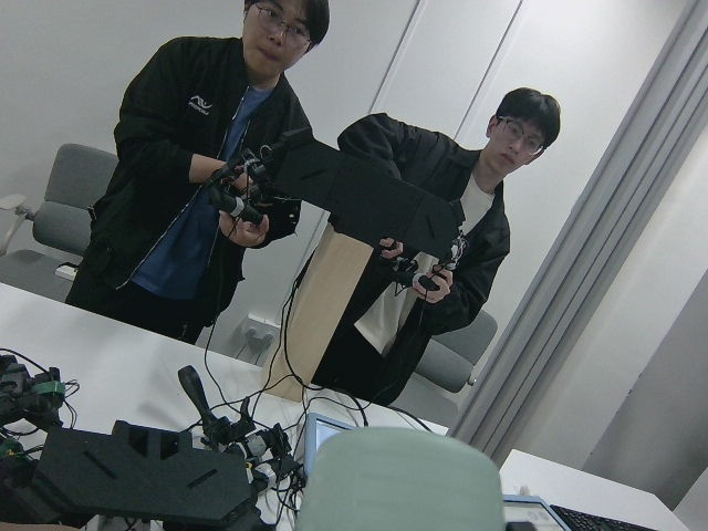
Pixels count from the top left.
Question: The spot at pixel (621, 437) vs the spot at pixel (116, 181): is the first one nearer the camera? Reply YES or NO.
Answer: NO.

Question: The spot at pixel (144, 304) vs the spot at pixel (82, 113): is the first one nearer the camera? Reply YES or NO.
Answer: YES.

Question: Find the distance between the spot at pixel (144, 304) and the spot at pixel (591, 455). Measure in metres. Just the number.
Answer: 1.96

Question: From the spot at pixel (45, 79), how far is the spot at pixel (96, 180), in metres? Just the number.
Answer: 0.48

Question: is the spot at pixel (96, 180) closer than 1.1 m to the camera
Reply YES or NO.
Answer: NO.

Question: What distance is there between the spot at pixel (621, 437) and the spot at pixel (116, 181), in metres? Just the number.
Answer: 2.24

